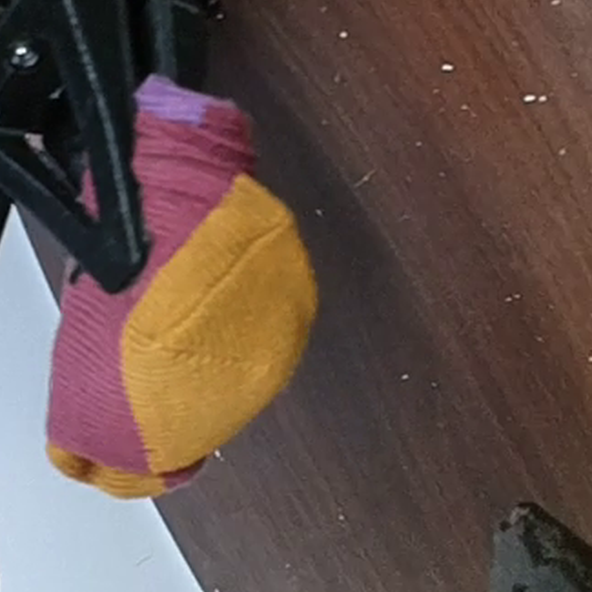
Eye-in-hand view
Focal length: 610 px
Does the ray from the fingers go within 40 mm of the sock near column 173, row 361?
yes
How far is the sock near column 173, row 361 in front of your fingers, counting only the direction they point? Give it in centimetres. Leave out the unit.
4
